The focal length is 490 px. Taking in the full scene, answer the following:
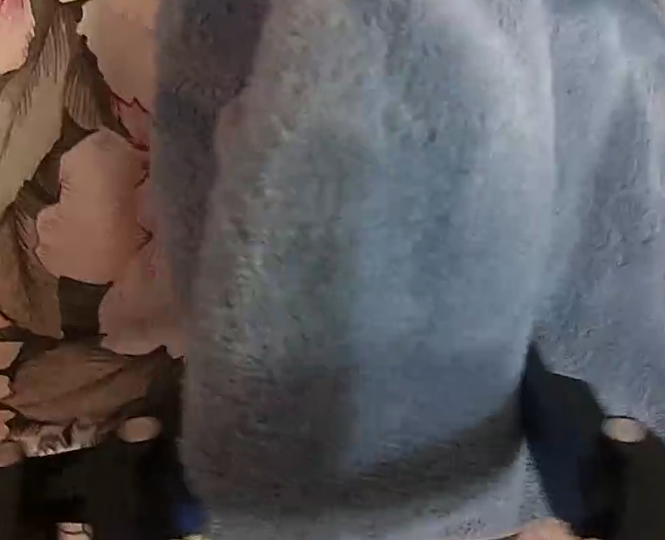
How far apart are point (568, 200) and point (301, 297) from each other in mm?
79

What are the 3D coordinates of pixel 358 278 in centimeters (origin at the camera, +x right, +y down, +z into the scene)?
(0.4, 0.1, 7.5)

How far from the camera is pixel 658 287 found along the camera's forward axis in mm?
116

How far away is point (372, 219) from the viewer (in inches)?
2.83

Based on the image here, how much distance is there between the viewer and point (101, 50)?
0.095 metres

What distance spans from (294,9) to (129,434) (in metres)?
0.078

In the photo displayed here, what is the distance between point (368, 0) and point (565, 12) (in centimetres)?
6.8

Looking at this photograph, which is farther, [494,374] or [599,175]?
[599,175]

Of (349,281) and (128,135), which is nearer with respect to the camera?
(349,281)

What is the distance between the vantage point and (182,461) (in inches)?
3.20

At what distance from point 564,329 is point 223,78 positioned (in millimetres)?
103

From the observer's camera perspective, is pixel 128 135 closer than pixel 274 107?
No

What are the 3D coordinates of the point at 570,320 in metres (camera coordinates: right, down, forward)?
(0.062, 0.015, 0.116)

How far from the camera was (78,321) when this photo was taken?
0.338 ft

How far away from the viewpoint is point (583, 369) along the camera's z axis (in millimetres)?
116

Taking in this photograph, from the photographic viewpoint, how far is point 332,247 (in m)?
0.072

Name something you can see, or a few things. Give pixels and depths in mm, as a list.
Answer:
- small light-blue fleece garment [466, 138]: 72 mm

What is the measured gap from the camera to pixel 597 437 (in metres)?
0.072
